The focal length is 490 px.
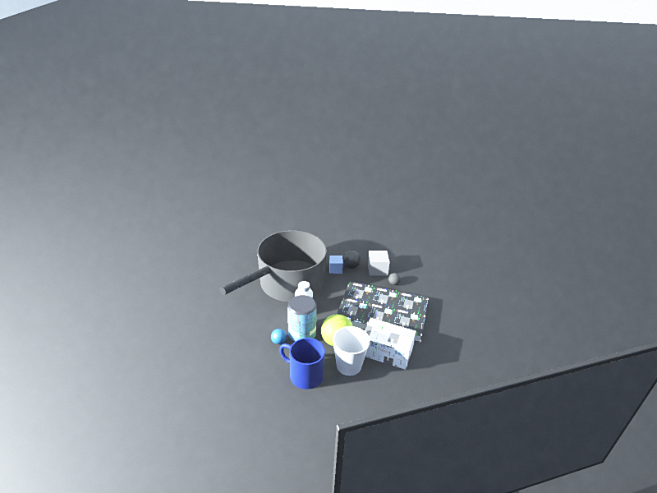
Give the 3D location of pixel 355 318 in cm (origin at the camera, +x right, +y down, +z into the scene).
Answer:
(7.3, 19.5, 132.1)

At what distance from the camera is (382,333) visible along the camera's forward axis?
1.222 m

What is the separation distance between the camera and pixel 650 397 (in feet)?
3.836

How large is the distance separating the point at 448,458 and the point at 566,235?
4.090ft

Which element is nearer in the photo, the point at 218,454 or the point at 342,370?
the point at 218,454

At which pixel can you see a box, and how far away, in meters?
[389, 343], 1.195 meters

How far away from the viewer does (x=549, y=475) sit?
2.945 ft

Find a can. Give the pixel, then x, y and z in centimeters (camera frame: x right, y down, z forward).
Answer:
[301, 317], at (-6.7, 17.7, 121.2)

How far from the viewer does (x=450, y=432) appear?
2.254 feet

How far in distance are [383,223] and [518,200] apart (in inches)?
22.93

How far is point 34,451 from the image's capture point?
1007 millimetres

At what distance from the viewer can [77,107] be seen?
2.560 metres

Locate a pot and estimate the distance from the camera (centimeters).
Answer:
[290, 258], 154.6 centimeters

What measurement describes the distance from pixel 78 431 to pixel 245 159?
134.2cm

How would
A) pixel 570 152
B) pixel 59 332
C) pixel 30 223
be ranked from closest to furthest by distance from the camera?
pixel 59 332 < pixel 30 223 < pixel 570 152

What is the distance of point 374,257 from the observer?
1.489m

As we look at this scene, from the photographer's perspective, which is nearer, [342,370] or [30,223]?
[342,370]

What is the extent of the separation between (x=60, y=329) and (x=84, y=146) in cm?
117.9

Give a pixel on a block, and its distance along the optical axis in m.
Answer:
[336, 264], 1.489 m

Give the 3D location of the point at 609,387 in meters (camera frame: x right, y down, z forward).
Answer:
(0.439, 0.220, 0.759)

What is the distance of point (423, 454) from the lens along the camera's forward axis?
70.1cm
